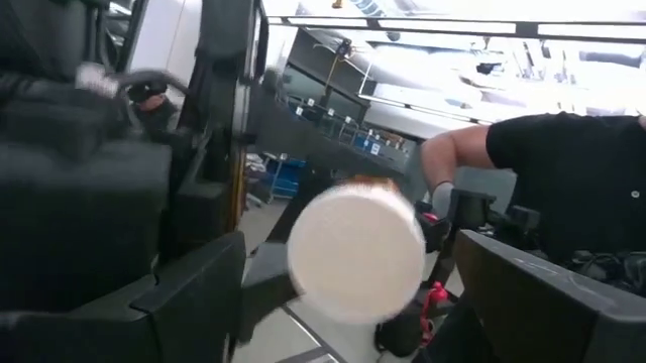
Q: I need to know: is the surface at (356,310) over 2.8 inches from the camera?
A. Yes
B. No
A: A. Yes
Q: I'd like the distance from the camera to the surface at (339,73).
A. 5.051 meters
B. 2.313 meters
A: A. 5.051 meters
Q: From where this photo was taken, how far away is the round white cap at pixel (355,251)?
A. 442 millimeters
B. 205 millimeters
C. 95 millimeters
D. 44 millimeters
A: C. 95 millimeters
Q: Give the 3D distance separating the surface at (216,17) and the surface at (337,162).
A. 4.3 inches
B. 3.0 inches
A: B. 3.0 inches
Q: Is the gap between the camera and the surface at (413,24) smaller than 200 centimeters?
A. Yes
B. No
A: B. No
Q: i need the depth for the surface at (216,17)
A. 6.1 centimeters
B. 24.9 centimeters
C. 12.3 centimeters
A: C. 12.3 centimeters
